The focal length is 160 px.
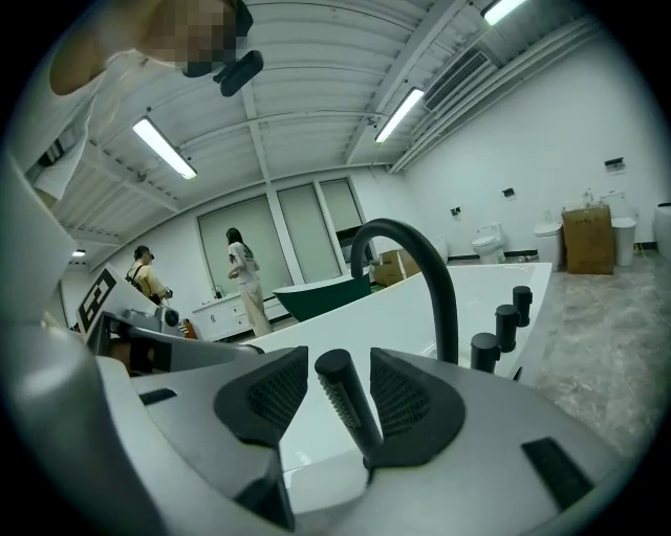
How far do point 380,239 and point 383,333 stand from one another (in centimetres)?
290.5

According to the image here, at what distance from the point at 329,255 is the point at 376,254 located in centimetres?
105.9

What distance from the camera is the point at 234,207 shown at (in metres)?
2.838

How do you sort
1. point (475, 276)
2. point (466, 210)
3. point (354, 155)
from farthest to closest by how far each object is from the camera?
point (354, 155) > point (466, 210) > point (475, 276)

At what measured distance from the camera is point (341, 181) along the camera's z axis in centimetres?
348.5

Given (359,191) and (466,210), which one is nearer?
(466,210)

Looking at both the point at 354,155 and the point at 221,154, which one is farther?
the point at 354,155

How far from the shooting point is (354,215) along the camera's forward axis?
11.713ft

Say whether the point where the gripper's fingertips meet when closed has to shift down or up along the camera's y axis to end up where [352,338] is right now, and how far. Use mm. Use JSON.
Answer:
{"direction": "down", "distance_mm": 333}

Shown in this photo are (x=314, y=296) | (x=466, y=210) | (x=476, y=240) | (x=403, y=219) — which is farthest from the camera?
(x=403, y=219)

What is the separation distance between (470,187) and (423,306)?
2938mm

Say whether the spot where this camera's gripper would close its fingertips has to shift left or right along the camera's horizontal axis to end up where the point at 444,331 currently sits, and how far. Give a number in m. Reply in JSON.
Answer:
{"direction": "right", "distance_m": 0.113}

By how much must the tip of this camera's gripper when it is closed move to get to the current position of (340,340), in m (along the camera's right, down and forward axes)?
(0.023, 0.336, 0.699)

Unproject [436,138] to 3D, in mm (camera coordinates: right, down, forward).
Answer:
(2023, -2648, 2353)

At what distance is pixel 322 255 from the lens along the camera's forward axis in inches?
131.47

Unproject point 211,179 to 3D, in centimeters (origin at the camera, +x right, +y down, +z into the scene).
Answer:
(-229.3, -162.6, 220.0)

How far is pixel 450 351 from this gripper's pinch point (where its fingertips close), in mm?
131

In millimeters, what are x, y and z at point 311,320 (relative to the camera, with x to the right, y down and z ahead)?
(-130, 271, 787)

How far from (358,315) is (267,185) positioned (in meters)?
3.250

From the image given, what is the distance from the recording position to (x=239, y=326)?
2.269 metres

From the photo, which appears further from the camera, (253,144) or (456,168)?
(456,168)

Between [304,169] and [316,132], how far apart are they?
864 mm

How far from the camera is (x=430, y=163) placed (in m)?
2.840

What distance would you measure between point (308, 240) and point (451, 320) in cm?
327.7

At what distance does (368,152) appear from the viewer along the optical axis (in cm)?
302.2

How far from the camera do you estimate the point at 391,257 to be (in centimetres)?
243.7

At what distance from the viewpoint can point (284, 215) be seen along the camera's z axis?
3128mm
